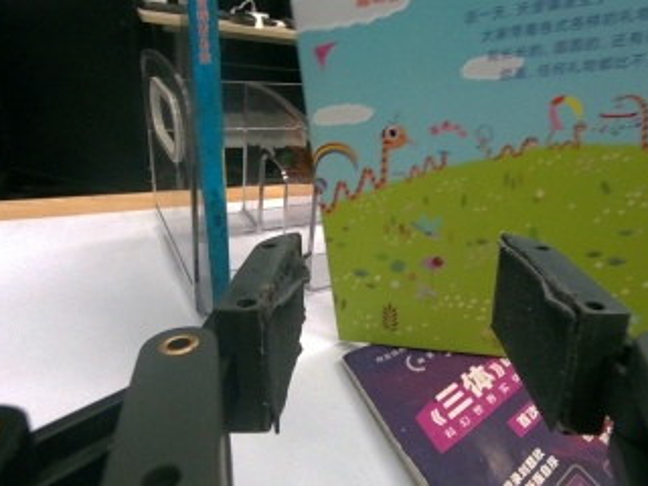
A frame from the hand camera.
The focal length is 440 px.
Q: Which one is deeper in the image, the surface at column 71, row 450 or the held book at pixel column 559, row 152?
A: The held book at pixel column 559, row 152.
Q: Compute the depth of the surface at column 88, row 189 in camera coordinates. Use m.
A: 1.616 m, roughly.
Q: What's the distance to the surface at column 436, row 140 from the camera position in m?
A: Somewhere near 0.237 m.
